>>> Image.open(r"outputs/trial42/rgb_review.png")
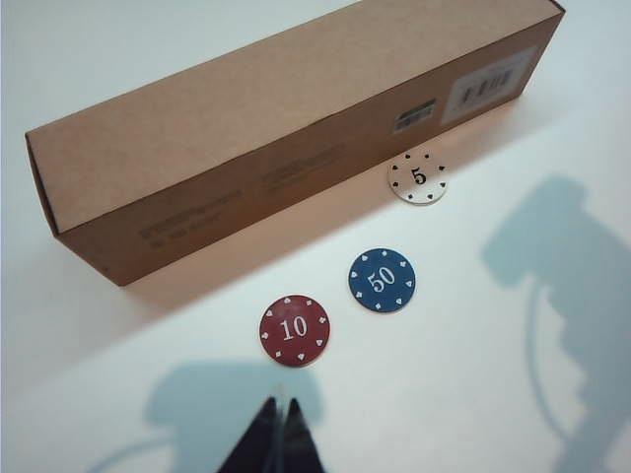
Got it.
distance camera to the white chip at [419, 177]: 0.286 m
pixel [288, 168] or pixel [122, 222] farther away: Pixel [288, 168]
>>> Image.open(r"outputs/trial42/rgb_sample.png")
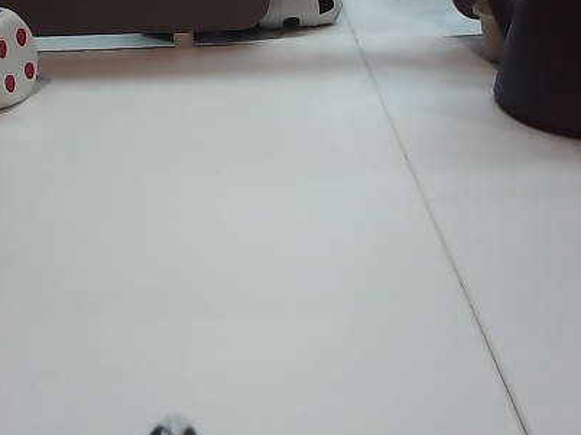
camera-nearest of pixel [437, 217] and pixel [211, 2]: Pixel [437, 217]
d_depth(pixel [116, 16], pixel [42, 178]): 0.233 m
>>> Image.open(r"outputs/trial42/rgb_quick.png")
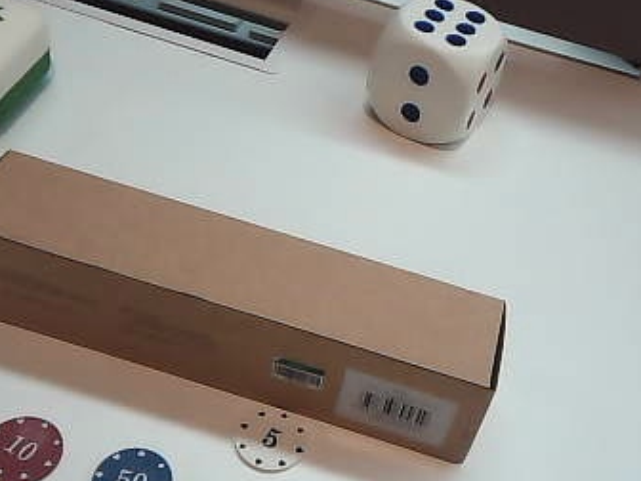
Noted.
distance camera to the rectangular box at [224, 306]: 0.436 m
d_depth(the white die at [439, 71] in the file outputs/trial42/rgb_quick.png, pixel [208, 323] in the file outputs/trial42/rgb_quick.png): 0.176 m
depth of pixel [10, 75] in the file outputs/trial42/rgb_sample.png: 0.593 m
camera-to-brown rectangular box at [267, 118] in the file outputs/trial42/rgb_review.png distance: 0.224 m
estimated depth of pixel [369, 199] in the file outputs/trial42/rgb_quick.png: 0.612 m
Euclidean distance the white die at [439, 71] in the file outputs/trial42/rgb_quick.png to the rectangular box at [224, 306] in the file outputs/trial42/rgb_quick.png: 0.275 m
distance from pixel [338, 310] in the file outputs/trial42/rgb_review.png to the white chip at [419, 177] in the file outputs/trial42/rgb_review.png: 0.101 m
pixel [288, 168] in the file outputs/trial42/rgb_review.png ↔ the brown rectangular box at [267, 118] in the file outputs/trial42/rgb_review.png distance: 0.030 m
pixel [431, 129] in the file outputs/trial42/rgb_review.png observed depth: 0.290 m
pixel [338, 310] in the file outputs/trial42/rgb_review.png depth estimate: 0.253 m
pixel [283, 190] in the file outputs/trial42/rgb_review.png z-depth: 0.260 m
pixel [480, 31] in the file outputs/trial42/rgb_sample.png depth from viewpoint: 0.781 m
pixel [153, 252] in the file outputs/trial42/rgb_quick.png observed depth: 0.455 m
